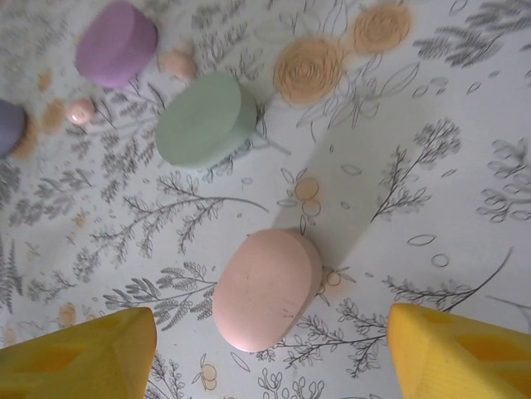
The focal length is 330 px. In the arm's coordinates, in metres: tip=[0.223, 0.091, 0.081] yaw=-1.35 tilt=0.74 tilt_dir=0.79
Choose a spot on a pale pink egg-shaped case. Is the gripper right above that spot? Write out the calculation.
Pale pink egg-shaped case: at (268, 284)
Where the gripper would land: (335, 293)
Error right in the image ≈ -0.023 m
Error up in the image ≈ 0.006 m
Image right, in the arm's axes = (cos(yaw), sin(yaw)) = (cos(-1.35), sin(-1.35)) = (0.219, -0.976)
Image up, in the arm's axes = (-sin(yaw), cos(yaw)) = (0.976, 0.219)
Move = error right × image right + error up × image up = -0.023 × (0.219, -0.976) + 0.006 × (0.976, 0.219) = (0.001, 0.024) m
New position = tip + move = (0.223, 0.091) + (0.001, 0.024) = (0.224, 0.115) m
Distance to move = √(0.001² + 0.024²) = 0.024 m
Lined up (within 0.02 m)? 0.024 ≥ 0.02, so no
